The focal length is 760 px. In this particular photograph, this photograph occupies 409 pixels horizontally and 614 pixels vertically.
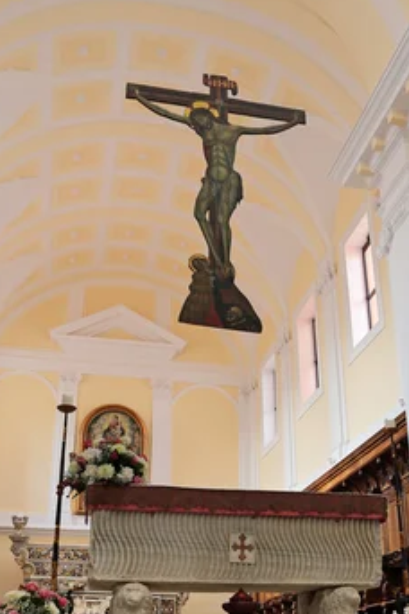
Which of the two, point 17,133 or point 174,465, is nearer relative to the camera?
point 17,133

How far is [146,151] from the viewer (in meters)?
15.8

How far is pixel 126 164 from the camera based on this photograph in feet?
53.0

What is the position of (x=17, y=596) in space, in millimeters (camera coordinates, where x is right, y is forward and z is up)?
(-1119, 4428, -1725)

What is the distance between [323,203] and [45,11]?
5.82m

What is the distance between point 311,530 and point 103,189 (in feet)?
39.6

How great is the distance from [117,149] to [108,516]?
11.2 metres

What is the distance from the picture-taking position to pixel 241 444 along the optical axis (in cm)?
1883

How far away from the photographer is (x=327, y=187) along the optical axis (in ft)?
47.6

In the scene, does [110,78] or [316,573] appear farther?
[110,78]

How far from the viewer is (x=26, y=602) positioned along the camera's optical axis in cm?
439

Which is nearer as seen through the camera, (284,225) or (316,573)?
(316,573)

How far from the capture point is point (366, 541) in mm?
6012

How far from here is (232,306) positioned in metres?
7.10

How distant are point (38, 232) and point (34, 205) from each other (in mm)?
1042

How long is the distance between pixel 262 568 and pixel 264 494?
0.57 metres

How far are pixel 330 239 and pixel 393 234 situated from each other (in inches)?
156

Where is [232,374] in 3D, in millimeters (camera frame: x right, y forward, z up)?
(725, 19708, -1756)

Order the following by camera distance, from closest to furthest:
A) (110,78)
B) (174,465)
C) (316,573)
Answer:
(316,573) < (110,78) < (174,465)

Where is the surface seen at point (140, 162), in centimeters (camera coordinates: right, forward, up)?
(-130, 1611, 294)

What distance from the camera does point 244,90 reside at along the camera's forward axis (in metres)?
13.7

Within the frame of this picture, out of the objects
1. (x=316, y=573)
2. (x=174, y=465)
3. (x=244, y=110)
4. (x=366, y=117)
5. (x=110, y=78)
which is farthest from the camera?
(x=174, y=465)

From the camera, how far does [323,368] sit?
14322 mm
